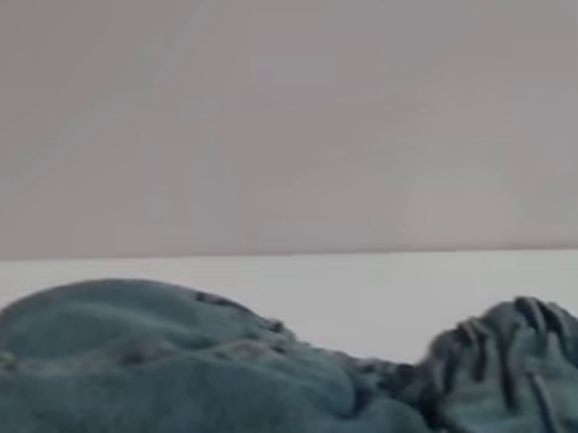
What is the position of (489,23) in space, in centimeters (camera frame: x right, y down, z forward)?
(10.3, -10.0, 63.1)

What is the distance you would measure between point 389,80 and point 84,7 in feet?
0.616

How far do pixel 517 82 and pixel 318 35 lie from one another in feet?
0.558

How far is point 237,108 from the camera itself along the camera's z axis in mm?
534

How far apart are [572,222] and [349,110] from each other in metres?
0.263

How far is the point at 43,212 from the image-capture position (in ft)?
1.603

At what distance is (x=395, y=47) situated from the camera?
1.930 feet

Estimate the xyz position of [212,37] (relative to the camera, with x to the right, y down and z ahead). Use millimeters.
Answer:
(-31, -73, 504)

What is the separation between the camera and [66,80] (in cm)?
46.5

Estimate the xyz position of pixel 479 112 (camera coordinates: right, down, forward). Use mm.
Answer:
(102, -56, 662)

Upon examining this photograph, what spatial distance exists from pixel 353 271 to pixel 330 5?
142 millimetres

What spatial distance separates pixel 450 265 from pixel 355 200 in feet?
0.291

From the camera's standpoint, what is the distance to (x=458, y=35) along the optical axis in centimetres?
61.8

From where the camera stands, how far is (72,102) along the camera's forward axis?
1.547ft

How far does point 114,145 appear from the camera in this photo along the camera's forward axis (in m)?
0.497

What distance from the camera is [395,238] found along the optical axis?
667mm

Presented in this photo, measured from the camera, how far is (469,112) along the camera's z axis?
25.83 inches

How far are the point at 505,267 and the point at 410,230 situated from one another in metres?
0.076
